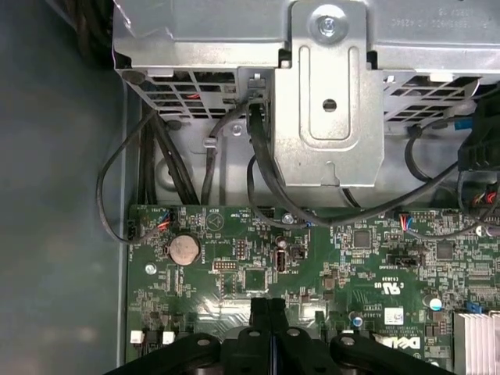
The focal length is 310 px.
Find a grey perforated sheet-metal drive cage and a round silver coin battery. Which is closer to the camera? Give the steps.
Grey perforated sheet-metal drive cage: pixel (328, 101), depth ≈ 13.8 cm
Round silver coin battery: pixel (184, 248), depth ≈ 20.8 cm
Compare the depths: 13.8 < 20.8
Closer to the camera: grey perforated sheet-metal drive cage
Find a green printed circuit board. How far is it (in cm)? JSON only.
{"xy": [328, 265], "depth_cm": 21.4}
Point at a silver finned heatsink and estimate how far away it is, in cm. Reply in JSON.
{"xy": [477, 344], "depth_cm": 20.3}
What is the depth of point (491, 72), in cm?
14.1
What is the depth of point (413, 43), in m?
0.138
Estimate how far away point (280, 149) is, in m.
0.135
